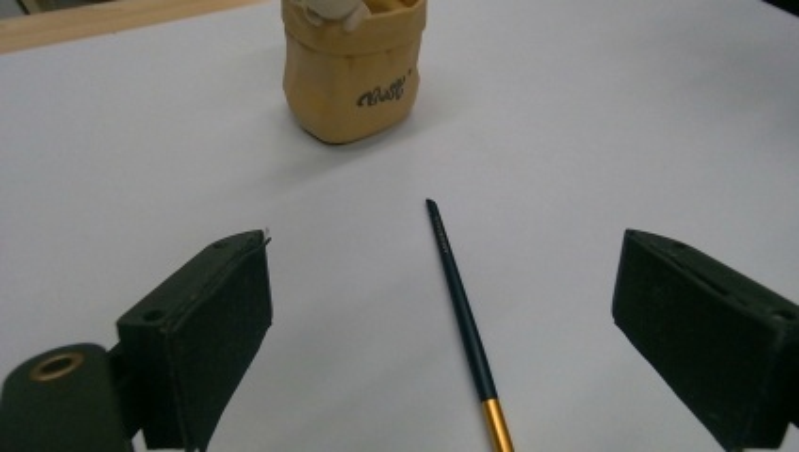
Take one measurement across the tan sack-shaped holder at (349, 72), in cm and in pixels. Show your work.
Actual span ≈ 7.6 cm
Edges: (285, 72), (417, 72)
Span in the image = 417 - 285 = 132 px
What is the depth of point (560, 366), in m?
0.177
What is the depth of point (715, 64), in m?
0.350
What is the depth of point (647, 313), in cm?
8.6
